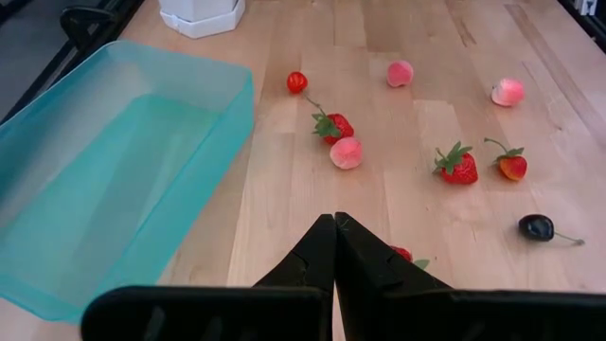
Query: Numbering them 1 and 2 from the left in this photo, which gets number 1, the pink berry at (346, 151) or the strawberry at (455, 165)?
Result: The pink berry.
Query: Listing the pink berry and the strawberry at (455, 165) by position from left to right, someone accidentally reversed the order. Which ended up last, the strawberry at (455, 165) or the pink berry?
Result: The pink berry.
